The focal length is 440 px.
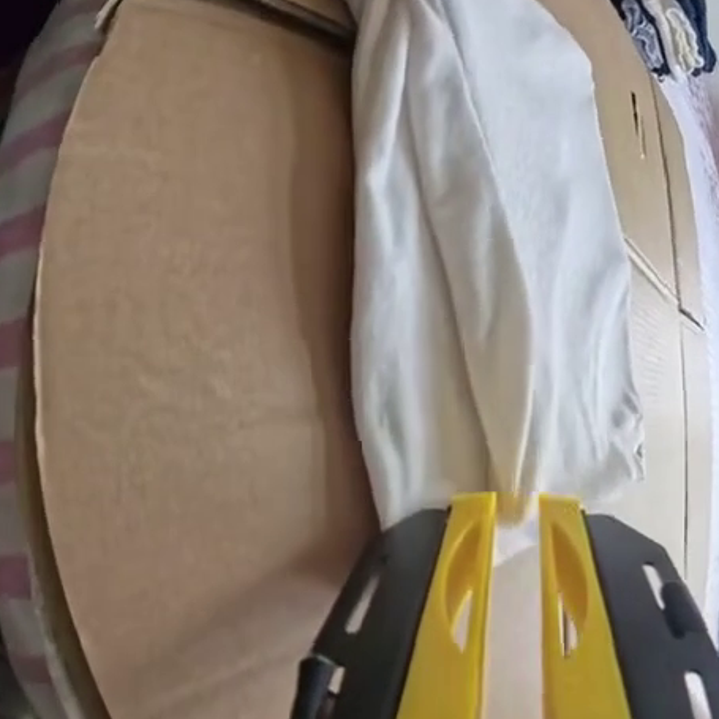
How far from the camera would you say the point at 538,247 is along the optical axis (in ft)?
0.915

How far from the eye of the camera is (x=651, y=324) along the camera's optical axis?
21.90 inches

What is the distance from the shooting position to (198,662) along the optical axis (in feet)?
0.444

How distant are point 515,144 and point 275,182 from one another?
6.58 inches

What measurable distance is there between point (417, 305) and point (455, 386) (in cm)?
4.7

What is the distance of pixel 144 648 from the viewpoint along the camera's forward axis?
0.126 meters

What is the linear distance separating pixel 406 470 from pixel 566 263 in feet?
0.679

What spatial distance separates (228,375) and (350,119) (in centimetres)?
14.6

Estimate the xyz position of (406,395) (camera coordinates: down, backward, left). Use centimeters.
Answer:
(1.6, -20.8, -2.2)

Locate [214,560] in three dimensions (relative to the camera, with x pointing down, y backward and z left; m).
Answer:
(0.067, -0.151, 0.056)

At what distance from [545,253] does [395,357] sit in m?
0.152

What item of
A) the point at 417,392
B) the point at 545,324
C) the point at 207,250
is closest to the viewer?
the point at 207,250

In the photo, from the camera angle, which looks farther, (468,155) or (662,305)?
(662,305)

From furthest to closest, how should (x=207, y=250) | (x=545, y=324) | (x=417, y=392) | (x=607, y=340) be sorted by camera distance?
(x=607, y=340) > (x=545, y=324) > (x=417, y=392) > (x=207, y=250)

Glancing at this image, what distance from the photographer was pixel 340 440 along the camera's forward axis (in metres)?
0.197

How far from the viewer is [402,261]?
0.215 metres

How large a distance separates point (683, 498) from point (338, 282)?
0.774 metres

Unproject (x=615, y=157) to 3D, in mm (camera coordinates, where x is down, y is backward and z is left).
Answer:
(-300, -530, -314)

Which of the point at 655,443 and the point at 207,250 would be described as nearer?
the point at 207,250

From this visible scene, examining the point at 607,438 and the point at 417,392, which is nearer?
the point at 417,392

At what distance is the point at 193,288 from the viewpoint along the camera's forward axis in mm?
168

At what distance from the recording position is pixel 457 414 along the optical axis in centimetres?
22.9

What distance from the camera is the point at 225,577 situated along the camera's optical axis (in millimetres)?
152
